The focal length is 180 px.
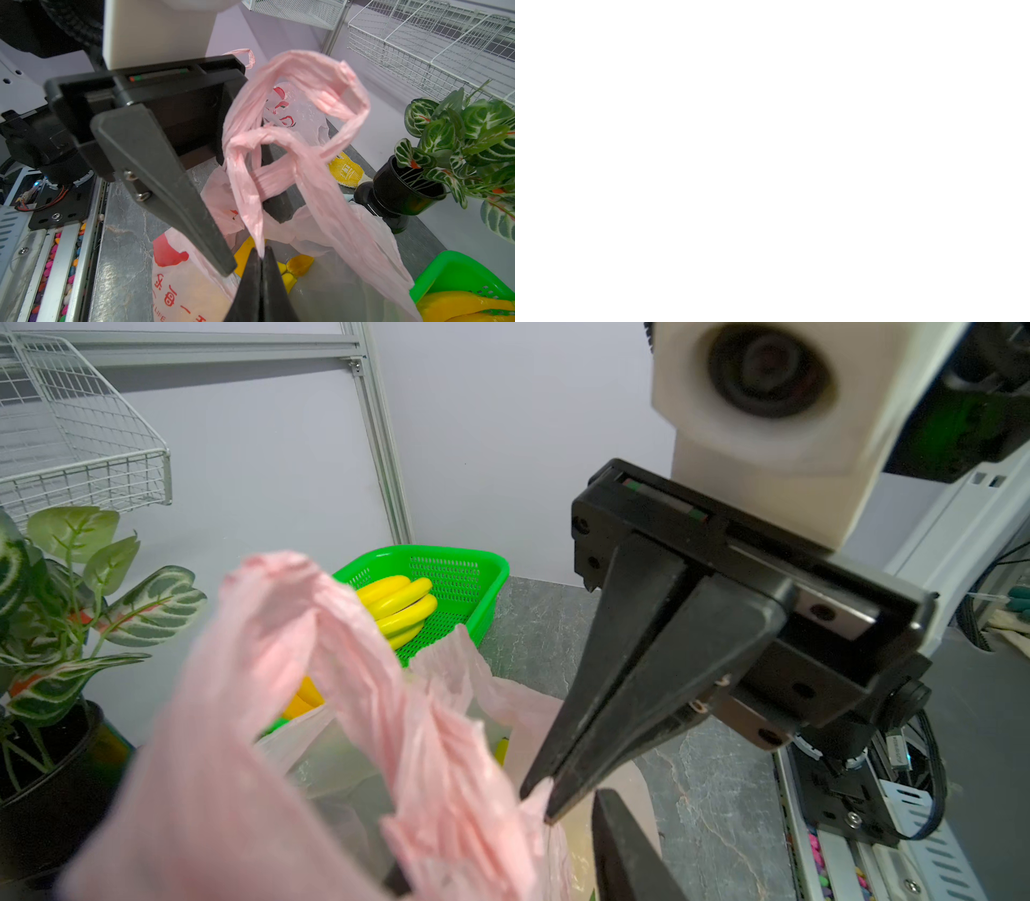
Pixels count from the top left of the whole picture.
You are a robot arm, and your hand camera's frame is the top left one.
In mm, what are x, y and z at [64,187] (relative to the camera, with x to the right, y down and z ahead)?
(-360, 53, 332)

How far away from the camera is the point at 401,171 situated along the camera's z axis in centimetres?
32.4

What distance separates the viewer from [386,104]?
1.823 feet

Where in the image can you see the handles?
[321,83]

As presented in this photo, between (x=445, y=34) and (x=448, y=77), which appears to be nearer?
(x=448, y=77)

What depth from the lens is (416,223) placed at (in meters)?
0.482

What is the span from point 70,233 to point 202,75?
1.266 feet

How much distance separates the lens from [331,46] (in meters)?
0.704

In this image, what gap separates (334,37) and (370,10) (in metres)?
0.139

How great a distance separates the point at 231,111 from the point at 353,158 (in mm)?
616

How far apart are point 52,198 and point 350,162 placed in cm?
70.9

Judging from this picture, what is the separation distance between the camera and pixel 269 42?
2.069ft

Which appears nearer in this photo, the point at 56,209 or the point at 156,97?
the point at 156,97

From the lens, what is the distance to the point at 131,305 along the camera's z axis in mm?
258

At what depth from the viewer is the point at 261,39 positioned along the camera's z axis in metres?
0.616

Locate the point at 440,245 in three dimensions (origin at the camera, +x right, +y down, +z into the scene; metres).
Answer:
(0.451, 0.208, 0.448)

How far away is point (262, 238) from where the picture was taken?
0.280 feet
